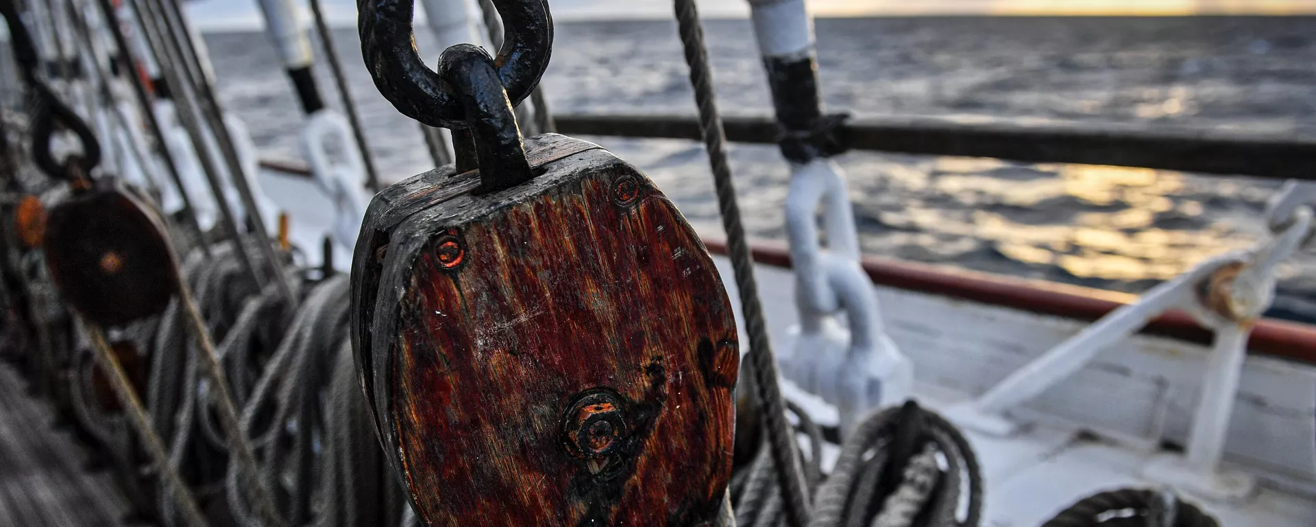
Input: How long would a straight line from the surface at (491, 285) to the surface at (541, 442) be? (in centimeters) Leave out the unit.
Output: 10.8
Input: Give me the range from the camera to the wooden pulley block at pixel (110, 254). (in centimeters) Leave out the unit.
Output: 136.2
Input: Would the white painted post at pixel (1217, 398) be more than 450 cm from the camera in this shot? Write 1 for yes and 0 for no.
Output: 0
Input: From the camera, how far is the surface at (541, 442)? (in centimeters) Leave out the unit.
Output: 63.8
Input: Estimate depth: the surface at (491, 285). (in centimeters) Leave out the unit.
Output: 59.6
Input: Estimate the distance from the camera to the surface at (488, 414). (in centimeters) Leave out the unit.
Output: 62.0
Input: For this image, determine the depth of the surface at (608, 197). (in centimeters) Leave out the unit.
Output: 60.9
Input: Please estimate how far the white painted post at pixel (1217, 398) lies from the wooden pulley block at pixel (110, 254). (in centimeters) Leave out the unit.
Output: 185.8
